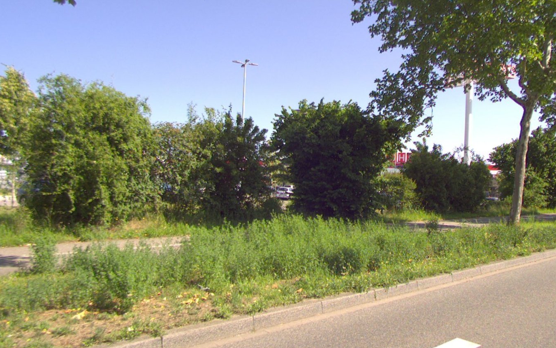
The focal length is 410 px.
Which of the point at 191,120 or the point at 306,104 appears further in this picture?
the point at 306,104

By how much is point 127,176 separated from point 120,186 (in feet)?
2.43

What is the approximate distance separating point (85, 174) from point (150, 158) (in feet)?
5.64

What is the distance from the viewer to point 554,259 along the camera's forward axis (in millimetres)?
8798

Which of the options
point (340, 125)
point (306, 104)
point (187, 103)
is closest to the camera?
point (187, 103)

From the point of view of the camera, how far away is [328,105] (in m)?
18.9

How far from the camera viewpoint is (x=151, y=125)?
1258 cm

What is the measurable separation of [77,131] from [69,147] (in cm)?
43

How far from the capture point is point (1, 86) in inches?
665

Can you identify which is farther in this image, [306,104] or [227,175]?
[306,104]

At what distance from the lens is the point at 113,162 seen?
10665mm

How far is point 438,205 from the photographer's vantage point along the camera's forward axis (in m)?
22.0

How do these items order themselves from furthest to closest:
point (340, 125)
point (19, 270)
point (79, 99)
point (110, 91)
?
1. point (340, 125)
2. point (110, 91)
3. point (79, 99)
4. point (19, 270)

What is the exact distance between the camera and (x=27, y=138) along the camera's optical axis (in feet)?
34.9

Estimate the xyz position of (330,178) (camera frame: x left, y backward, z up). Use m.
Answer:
(-2.17, -16.71, -0.20)

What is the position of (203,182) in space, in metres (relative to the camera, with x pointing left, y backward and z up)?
(2.66, -14.91, -0.31)

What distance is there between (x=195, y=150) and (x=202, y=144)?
0.68m

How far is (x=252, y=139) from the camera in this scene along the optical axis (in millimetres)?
14933

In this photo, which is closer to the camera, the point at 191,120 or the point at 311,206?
the point at 191,120

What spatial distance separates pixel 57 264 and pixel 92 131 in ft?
17.5

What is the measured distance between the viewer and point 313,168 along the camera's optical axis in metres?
16.1

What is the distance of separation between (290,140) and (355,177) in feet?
9.58

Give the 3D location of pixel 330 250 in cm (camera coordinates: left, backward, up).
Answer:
(-85, -651, -118)
